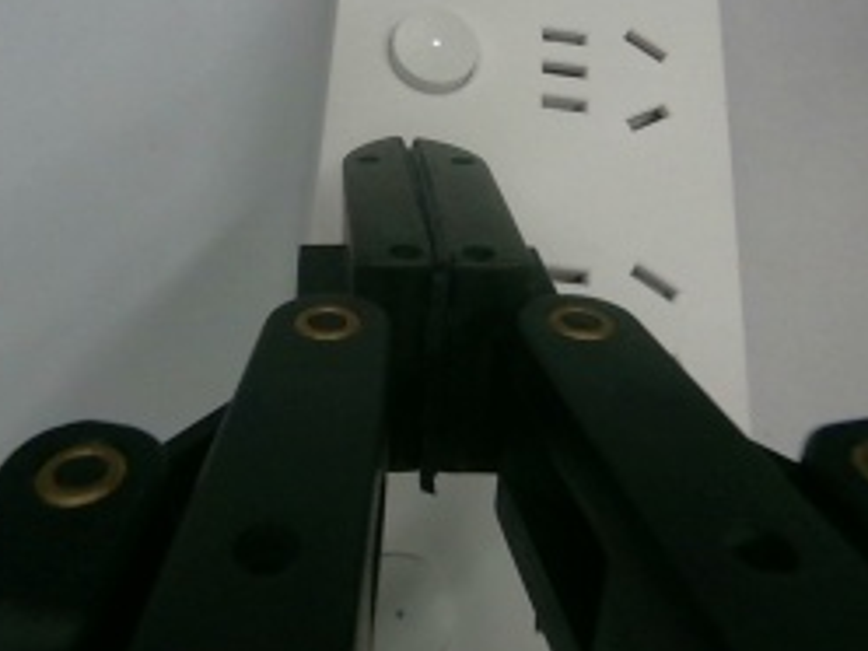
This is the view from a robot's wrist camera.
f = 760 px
### Would the round button at (432, 40) go between two walls 0.04 m apart? Answer yes or no.
yes

